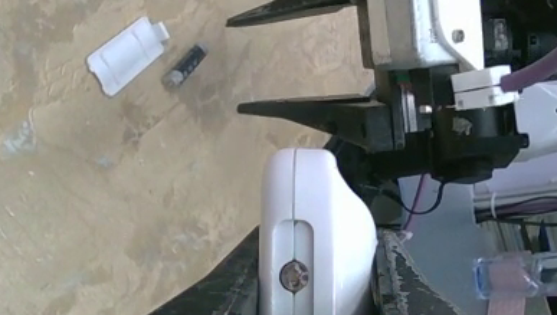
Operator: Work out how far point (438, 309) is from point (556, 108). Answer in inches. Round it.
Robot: approximately 18 inches
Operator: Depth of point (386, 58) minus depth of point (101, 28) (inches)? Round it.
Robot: approximately -4 inches
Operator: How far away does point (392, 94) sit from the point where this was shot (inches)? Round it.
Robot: approximately 11 inches
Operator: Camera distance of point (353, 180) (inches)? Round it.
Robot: approximately 22 inches
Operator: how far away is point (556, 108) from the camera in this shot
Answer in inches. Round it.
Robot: approximately 19 inches
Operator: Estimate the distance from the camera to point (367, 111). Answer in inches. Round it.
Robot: approximately 12 inches
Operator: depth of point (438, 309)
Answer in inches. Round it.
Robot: approximately 4 inches
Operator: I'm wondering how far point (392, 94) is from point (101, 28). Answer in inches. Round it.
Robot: approximately 6 inches
